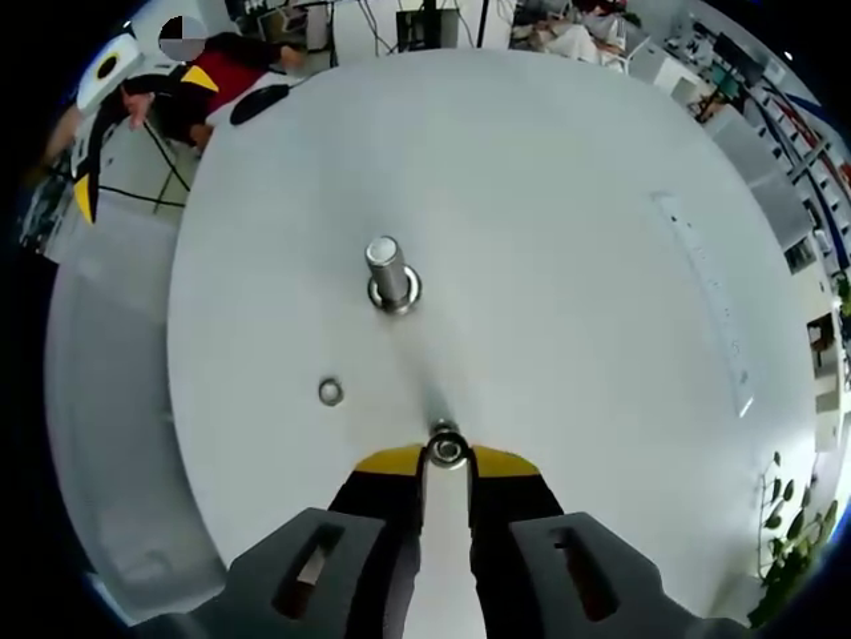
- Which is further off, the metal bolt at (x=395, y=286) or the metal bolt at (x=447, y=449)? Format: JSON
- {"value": "metal bolt at (x=395, y=286)"}
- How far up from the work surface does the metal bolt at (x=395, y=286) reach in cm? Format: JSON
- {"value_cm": 6.7}
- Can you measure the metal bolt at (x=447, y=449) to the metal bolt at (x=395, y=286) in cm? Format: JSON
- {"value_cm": 9.4}
